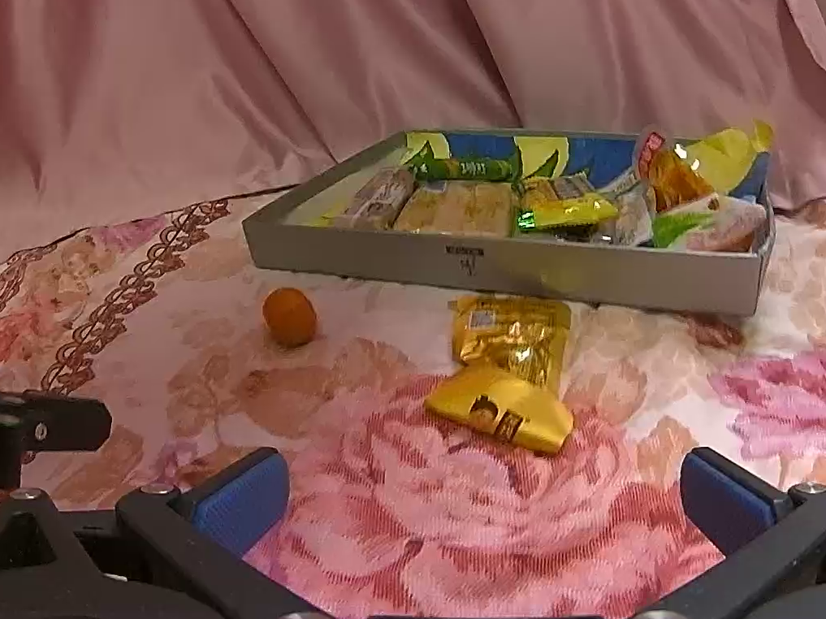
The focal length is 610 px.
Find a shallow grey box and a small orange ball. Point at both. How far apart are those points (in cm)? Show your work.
Shallow grey box: at (723, 283), depth ≈ 29.6 cm
Small orange ball: at (290, 313), depth ≈ 32.5 cm
Gap in the image plane ≈ 23.1 cm
Depth gap = 32.5 - 29.6 = 2.9 cm
Straight-line distance = √(gap in the image plane² + depth gap²) = √(23.1² + 2.9²) = 23.3 cm
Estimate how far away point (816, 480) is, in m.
0.21
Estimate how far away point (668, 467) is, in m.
0.23
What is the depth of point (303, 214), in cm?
47.4
